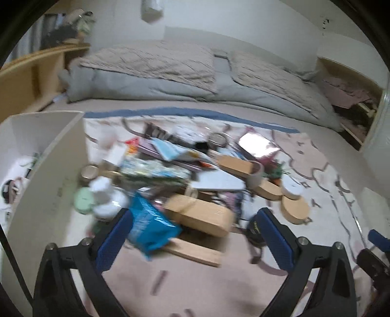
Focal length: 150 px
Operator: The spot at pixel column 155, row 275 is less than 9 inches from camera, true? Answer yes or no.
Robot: yes
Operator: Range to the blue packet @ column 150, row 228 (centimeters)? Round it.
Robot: 15 centimeters, roughly.
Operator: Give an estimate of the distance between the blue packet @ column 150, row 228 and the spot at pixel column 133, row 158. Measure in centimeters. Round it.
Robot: ~10 centimeters
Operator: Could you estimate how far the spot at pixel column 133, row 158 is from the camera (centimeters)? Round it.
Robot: Around 19 centimeters.
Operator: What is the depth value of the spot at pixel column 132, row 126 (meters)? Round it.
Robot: Roughly 0.35 meters.
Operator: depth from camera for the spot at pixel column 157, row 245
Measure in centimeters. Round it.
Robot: It's about 15 centimeters away.
